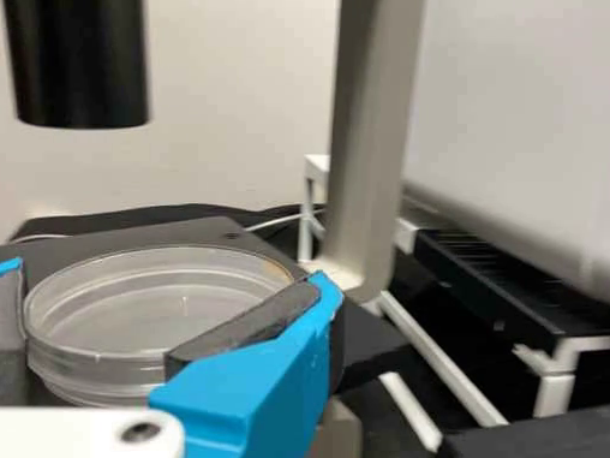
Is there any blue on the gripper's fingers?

Yes, the gripper's fingers have bright blue parts.

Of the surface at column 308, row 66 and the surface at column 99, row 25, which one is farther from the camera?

The surface at column 308, row 66 is more distant.

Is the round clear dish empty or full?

It looks empty.

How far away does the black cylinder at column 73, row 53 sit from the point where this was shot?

It's roughly 16.8 centimetres from the lens.

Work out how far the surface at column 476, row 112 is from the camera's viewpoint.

I'd say 34.9 centimetres.

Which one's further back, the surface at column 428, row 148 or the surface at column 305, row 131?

That's the surface at column 305, row 131.

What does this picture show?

A gripper with blue and dark grey fingers is around a clear round dish on a dark platform, with a black cylinder above and a metal post, white frame and black equipment nearby.

